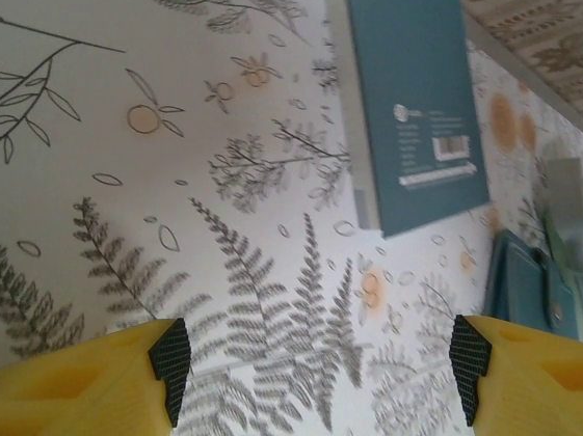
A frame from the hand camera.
To put the white barcode label seen at (449,147) at the image centre by sliding the object itself, should it move right or left?
A) left
B) right
A)
Relative to the gripper in the camera image, which side does the white barcode label seen at (449,147) leave unoccupied, right or left?
A) right
B) left
B)
